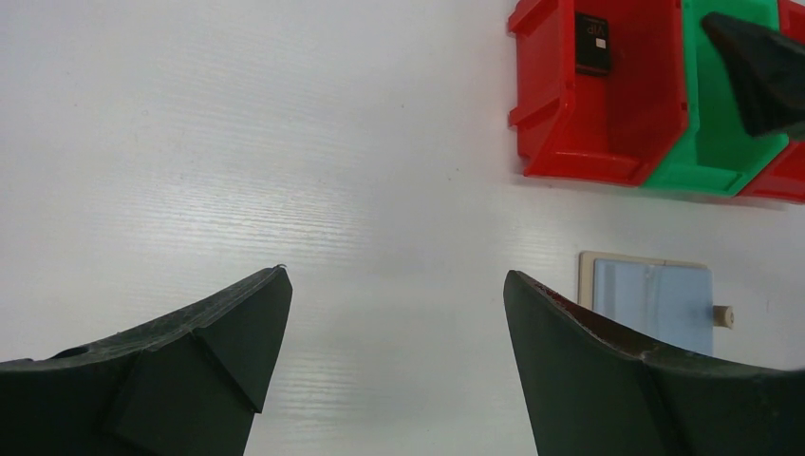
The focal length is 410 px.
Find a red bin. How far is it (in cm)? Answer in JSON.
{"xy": [602, 123], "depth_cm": 39.7}
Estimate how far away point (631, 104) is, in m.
0.369
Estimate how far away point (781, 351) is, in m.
0.447
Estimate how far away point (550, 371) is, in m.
0.099
